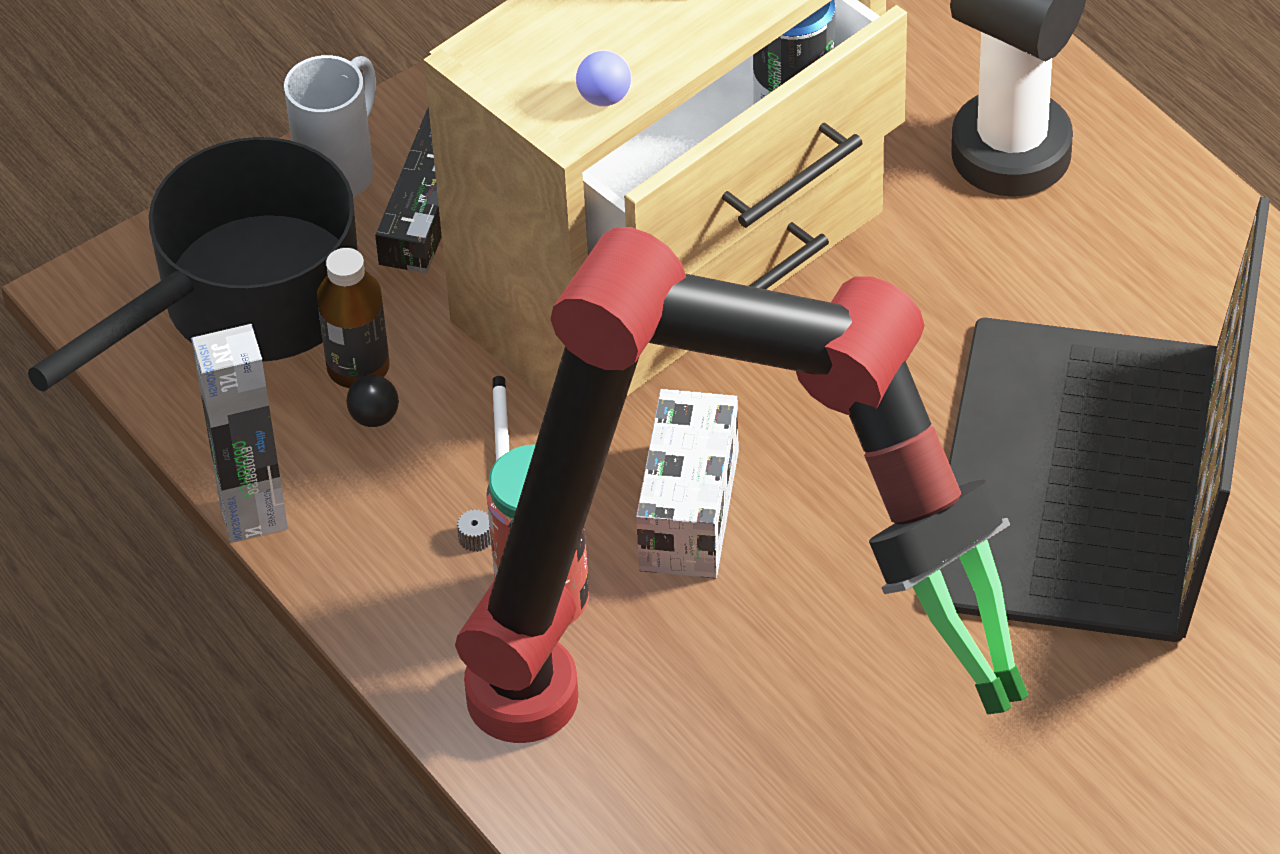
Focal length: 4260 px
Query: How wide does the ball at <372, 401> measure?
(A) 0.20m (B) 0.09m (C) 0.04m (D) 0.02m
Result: (C) 0.04m
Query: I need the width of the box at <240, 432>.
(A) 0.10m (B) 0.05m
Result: (B) 0.05m
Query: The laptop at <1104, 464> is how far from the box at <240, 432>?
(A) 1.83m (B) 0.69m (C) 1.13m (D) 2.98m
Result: (B) 0.69m
